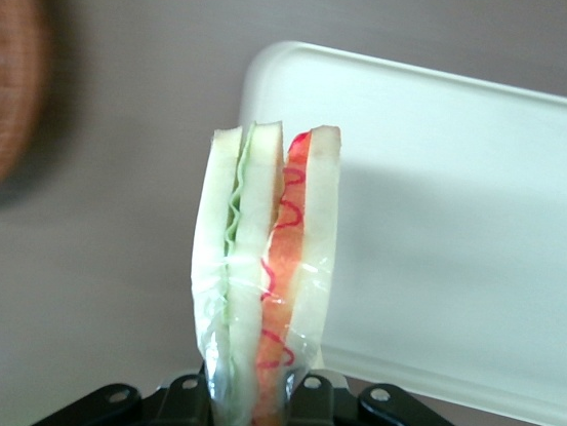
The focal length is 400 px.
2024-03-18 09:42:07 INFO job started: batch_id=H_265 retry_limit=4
<question>Check which of the wedge-shaped white-bread sandwich at (262, 289) and the surface at (403, 180) is farther from the camera. Reply in plain English.</question>
<answer>Farther: the surface at (403, 180)</answer>
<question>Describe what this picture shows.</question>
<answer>A black gripper holds a wrapped sandwich above a grey surface, next to a white tray, with part of a round reddish-brown object at the upper left.</answer>
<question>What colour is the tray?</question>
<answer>White</answer>
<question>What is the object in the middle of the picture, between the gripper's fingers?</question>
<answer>It is a sandwich in clear plastic wrapping.</answer>
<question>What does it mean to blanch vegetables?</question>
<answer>Boil them briefly, then cool them in ice water</answer>
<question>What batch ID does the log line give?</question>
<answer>The batch ID is H_265.</answer>
<question>Say how far the wedge-shaped white-bread sandwich at (262, 289) is from the surface at (499, 293). Reply in plain English.</question>
<answer>Straight line: 28.4 cm.</answer>
